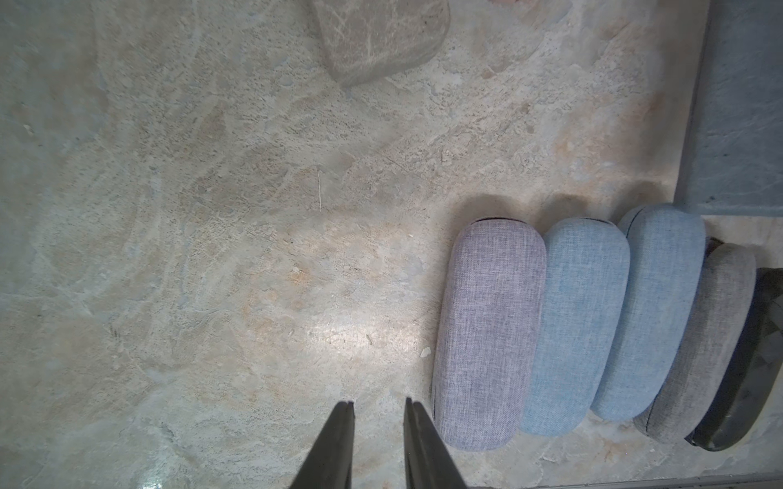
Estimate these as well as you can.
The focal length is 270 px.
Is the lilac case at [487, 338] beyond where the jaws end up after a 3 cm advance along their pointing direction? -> Yes.
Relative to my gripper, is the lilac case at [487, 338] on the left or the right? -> Right.
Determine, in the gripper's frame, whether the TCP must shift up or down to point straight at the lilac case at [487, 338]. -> Down.
